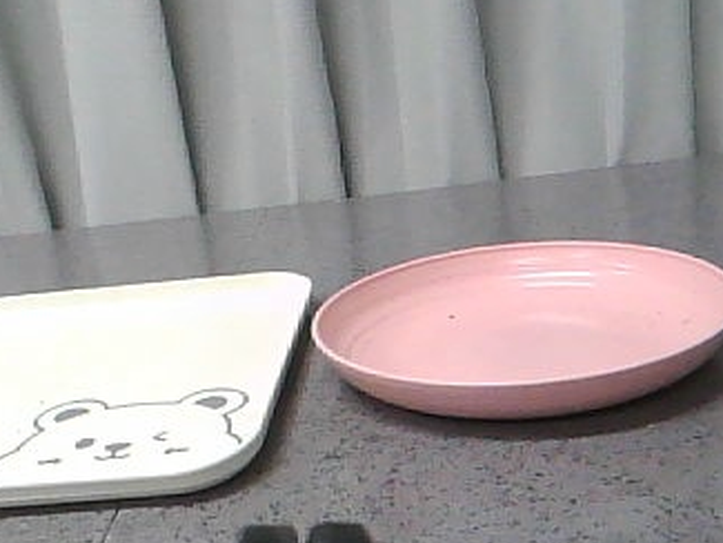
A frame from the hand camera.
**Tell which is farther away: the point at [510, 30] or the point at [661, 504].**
point at [510, 30]

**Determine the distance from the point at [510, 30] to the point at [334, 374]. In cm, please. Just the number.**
46.2

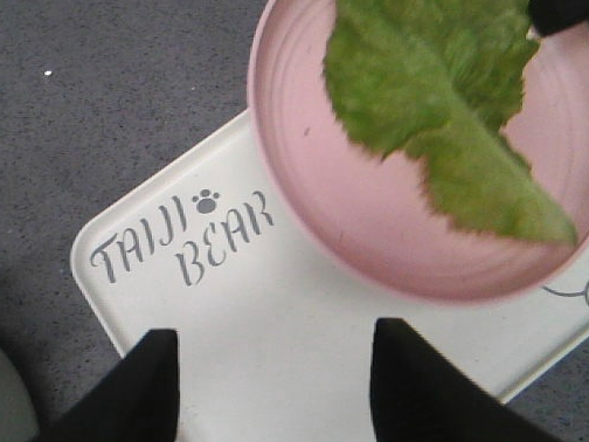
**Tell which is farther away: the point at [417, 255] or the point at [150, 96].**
point at [150, 96]

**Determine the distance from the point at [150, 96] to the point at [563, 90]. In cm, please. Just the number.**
30.9

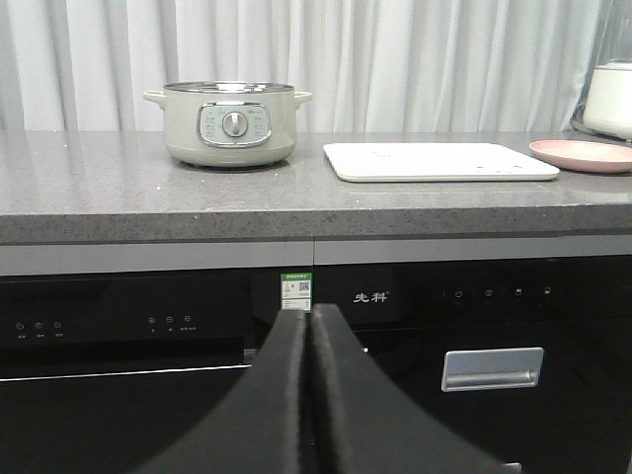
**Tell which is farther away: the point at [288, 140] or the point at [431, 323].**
point at [288, 140]

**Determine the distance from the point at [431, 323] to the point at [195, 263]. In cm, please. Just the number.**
36.6

